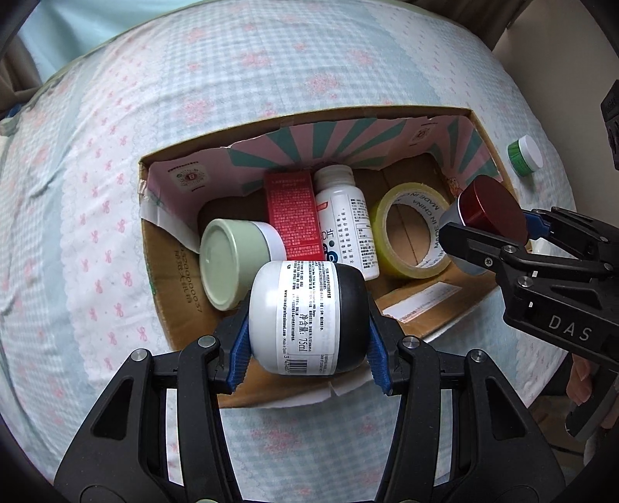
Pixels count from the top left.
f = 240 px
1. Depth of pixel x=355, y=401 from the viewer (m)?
0.21 m
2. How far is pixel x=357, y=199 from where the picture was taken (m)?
0.20 m
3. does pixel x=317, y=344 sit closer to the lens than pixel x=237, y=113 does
yes
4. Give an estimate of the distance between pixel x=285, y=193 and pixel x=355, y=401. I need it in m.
0.22 m
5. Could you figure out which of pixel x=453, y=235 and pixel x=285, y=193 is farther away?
pixel x=285, y=193
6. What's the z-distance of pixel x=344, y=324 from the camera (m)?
0.08 m
